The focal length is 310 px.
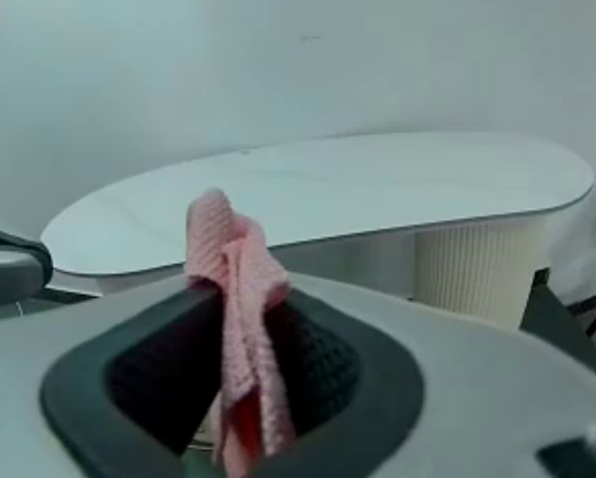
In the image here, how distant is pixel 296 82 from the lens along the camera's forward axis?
0.861m

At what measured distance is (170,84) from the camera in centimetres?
87.3

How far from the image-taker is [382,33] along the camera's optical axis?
30.36 inches

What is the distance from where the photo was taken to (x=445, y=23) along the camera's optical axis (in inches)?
29.38

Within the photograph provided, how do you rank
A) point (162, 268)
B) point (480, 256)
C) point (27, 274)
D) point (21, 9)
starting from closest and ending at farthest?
point (27, 274) < point (162, 268) < point (480, 256) < point (21, 9)

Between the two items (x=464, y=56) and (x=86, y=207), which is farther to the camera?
(x=464, y=56)

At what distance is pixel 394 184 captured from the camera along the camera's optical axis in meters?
0.618

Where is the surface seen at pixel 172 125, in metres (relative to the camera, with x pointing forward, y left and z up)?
(0.953, 0.434, 0.374)

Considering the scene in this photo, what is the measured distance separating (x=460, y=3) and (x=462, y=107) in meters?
0.324

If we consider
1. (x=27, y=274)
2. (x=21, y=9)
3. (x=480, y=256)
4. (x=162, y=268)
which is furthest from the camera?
(x=21, y=9)

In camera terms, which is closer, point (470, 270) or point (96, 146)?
point (470, 270)

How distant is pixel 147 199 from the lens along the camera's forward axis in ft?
2.364

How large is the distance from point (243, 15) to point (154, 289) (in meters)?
0.947

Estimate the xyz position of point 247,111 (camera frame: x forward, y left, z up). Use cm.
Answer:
(91.7, 15.5, 40.2)

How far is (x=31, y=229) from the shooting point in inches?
51.00

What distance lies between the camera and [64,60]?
0.822 meters

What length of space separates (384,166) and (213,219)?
2.167 feet

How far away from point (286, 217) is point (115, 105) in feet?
2.766

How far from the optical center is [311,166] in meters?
0.780

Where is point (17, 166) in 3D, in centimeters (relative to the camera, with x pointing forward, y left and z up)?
(109.9, 134.0, 23.5)

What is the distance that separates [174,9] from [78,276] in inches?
33.18

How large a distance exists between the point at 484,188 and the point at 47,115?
1492 mm

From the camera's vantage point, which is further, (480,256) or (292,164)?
(292,164)
